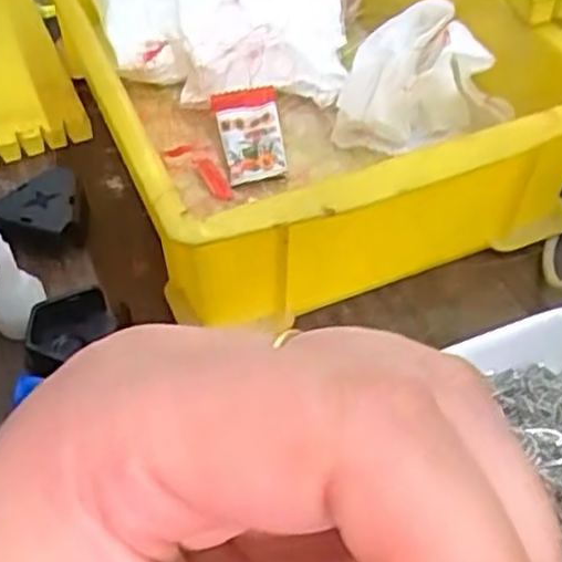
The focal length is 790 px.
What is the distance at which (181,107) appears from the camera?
396 mm

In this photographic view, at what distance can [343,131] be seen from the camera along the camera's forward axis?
37.4cm

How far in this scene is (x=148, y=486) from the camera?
0.331ft

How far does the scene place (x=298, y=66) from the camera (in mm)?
387

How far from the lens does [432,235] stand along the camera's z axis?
0.299 m

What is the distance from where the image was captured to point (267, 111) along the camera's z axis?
0.372 m

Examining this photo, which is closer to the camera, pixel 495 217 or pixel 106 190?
pixel 495 217

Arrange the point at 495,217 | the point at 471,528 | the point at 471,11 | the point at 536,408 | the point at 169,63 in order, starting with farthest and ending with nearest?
the point at 169,63 > the point at 471,11 > the point at 495,217 > the point at 536,408 > the point at 471,528

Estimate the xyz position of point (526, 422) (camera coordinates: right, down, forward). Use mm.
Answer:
(82, 47, 271)

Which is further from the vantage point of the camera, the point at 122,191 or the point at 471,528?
the point at 122,191

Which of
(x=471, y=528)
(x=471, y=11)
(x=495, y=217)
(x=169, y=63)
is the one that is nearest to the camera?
(x=471, y=528)

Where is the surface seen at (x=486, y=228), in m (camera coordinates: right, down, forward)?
(0.081, -0.021, 0.319)

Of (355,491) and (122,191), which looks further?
(122,191)

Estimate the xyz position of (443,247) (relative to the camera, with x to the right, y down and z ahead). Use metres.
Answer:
(0.064, -0.013, 0.317)

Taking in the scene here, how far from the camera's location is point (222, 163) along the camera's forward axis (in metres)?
0.362

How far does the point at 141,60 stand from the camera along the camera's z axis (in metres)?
0.383

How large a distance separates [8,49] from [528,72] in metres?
0.386

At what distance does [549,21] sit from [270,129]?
127 millimetres

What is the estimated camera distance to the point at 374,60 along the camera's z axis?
356 millimetres

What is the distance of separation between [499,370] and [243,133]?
0.164 m

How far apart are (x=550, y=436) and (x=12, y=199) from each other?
23.5cm

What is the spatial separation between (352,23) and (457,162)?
0.194 m

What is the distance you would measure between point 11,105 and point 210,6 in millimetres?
324
